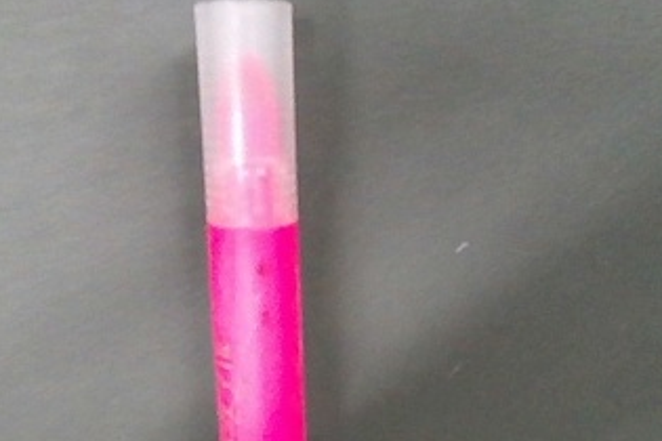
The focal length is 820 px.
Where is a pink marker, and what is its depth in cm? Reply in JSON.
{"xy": [242, 32], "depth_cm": 12.3}
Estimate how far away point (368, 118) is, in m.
0.152
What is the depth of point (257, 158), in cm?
12.7
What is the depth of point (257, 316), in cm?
13.3
